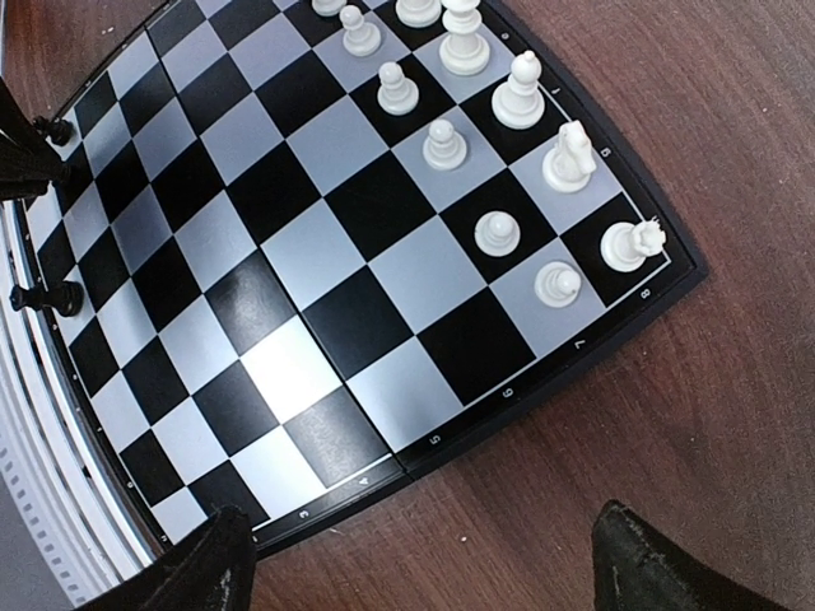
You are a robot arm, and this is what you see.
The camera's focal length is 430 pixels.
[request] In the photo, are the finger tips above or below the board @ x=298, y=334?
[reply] below
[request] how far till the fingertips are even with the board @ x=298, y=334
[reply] 7.9 cm
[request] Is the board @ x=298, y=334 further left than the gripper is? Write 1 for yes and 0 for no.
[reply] 1
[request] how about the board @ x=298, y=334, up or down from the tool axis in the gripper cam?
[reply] up
